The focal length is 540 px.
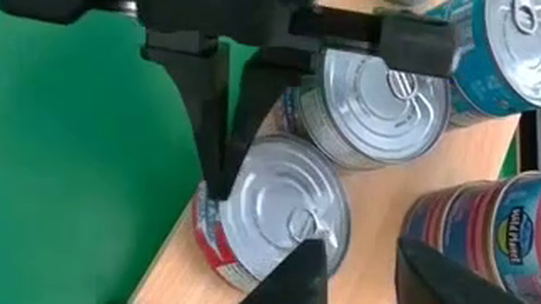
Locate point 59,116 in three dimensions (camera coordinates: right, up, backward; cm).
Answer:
(-12.2, 2.1, -32.5)

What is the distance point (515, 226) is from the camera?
0.275 metres

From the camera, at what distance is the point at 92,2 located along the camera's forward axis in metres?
0.225

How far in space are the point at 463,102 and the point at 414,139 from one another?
4.8 cm

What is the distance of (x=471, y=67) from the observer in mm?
307

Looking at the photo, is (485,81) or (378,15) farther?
(485,81)

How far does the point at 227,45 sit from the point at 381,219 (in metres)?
0.170

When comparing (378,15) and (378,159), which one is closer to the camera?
(378,15)

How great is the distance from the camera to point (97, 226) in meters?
0.324

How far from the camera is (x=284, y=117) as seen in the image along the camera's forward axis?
32.6 centimetres

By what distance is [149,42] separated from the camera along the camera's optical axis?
0.221 metres

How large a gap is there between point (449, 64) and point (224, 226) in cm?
13.5

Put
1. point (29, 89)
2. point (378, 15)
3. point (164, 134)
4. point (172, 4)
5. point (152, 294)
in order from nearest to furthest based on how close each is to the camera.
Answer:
point (172, 4) < point (378, 15) < point (152, 294) < point (29, 89) < point (164, 134)

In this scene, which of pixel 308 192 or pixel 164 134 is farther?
pixel 164 134

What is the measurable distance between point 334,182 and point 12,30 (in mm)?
204

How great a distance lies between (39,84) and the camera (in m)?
0.323

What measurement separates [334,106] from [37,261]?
0.606ft

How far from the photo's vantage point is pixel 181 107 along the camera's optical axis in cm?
35.8

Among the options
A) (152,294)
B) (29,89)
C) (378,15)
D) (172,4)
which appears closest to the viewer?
(172,4)

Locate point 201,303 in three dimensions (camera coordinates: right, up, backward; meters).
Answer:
(-0.038, -0.083, -0.298)

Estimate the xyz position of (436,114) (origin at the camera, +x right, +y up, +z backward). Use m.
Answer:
(0.097, 0.022, -0.314)

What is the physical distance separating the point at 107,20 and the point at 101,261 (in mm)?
147

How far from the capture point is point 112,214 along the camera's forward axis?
0.328m
